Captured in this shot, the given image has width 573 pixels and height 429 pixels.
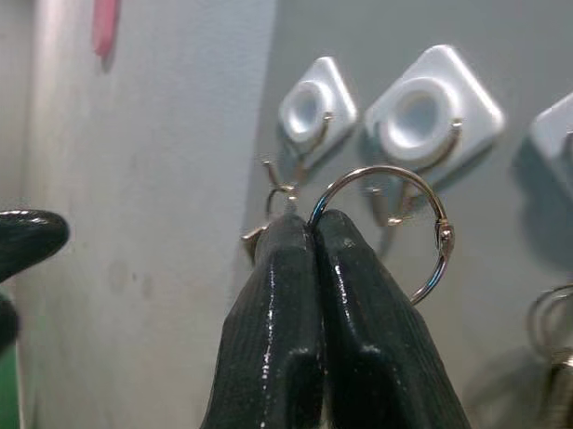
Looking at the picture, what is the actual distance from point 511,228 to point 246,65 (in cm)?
18.1

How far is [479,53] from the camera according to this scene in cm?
12.4

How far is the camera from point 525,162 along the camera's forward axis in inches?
4.42

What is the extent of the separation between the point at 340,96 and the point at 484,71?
0.062 m

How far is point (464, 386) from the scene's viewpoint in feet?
0.408

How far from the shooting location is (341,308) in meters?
0.064

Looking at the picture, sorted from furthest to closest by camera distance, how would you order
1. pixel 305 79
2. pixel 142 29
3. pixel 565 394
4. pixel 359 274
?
pixel 142 29 > pixel 305 79 > pixel 565 394 > pixel 359 274

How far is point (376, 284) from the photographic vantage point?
0.066 m

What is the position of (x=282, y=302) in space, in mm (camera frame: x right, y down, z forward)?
(-1, 14, 62)

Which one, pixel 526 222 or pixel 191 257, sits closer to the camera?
pixel 526 222

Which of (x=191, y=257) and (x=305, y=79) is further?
(x=191, y=257)

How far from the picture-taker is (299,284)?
66mm

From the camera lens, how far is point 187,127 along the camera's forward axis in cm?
30.2

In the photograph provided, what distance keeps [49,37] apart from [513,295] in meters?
1.099

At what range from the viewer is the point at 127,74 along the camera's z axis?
1.394 ft

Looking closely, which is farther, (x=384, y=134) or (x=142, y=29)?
(x=142, y=29)

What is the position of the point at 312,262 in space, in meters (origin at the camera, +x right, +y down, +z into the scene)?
(0.005, 0.009, 0.073)

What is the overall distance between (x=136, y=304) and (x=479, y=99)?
1.239ft

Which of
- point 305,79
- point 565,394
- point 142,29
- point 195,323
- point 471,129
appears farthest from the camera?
point 142,29

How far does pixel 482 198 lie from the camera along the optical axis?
0.403 ft

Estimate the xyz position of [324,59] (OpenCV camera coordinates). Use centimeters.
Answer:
(1.8, -7.3, 17.6)

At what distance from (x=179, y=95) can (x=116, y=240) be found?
8.75 inches

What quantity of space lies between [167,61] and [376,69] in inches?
9.43
